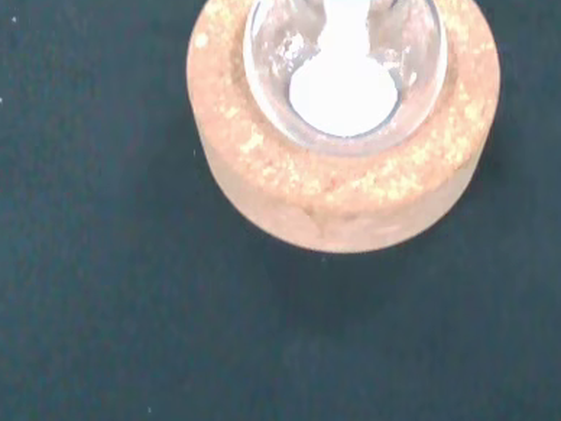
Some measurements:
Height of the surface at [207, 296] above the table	0.0 cm
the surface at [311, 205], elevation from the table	2.6 cm
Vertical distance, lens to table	21.9 cm
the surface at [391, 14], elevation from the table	5.0 cm
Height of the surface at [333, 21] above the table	5.0 cm
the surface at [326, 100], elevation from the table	3.0 cm
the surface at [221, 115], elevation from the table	2.8 cm
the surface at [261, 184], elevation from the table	2.7 cm
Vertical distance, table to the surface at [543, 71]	0.0 cm
